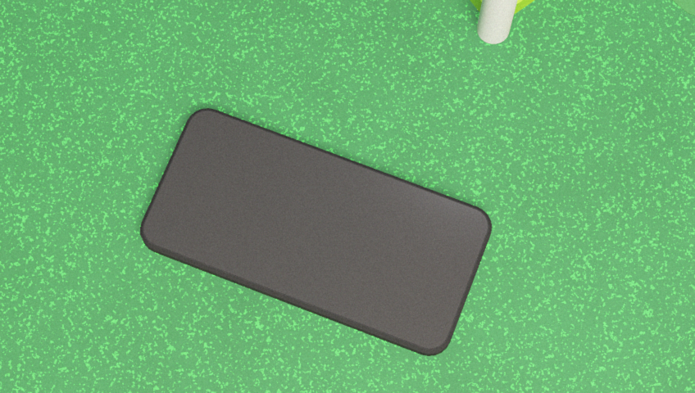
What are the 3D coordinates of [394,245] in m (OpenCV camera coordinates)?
(0.020, 0.021, 0.658)

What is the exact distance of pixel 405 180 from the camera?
0.668m

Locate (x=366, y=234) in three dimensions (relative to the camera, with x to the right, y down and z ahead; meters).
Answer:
(0.008, 0.017, 0.659)

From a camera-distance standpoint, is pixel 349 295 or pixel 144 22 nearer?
pixel 349 295

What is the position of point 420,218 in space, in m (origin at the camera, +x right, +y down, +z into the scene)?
(0.032, 0.009, 0.661)

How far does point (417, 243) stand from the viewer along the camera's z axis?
0.658 metres

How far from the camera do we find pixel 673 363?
2.135 feet

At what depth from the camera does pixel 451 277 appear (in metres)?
0.653

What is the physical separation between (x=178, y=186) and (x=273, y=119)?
54 millimetres

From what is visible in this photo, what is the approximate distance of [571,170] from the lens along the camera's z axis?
676 mm

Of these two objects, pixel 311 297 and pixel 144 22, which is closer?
pixel 311 297

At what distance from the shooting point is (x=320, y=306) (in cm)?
65.0

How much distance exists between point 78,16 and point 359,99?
0.135 metres

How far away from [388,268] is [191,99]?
0.120 m

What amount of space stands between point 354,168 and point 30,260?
147 millimetres

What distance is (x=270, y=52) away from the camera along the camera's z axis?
693 mm

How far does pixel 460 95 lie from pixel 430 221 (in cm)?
6.4

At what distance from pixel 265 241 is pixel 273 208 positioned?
0.016 meters

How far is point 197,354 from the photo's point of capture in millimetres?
652

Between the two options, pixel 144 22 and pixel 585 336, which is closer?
pixel 585 336

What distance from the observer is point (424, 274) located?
654 mm
